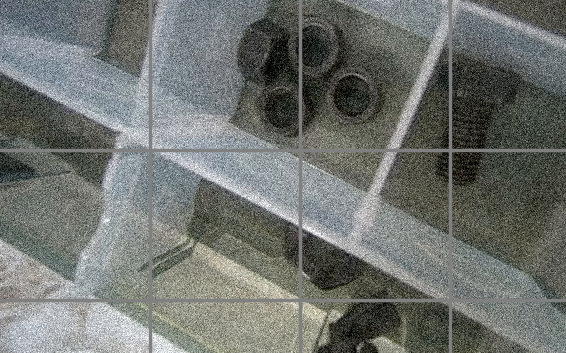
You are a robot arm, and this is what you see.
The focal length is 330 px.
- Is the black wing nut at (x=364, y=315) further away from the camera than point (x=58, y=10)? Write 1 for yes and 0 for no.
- 0
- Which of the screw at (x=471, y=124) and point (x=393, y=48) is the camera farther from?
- point (x=393, y=48)
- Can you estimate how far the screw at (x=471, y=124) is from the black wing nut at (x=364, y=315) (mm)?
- 70 mm
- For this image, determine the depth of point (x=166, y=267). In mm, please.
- 164 mm
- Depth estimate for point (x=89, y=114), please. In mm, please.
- 114 mm
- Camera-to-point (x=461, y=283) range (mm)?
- 91 mm
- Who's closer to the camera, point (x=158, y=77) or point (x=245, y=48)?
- point (x=158, y=77)
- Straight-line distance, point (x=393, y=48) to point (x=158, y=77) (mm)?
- 86 mm
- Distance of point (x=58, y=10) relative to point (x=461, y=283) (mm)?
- 180 mm
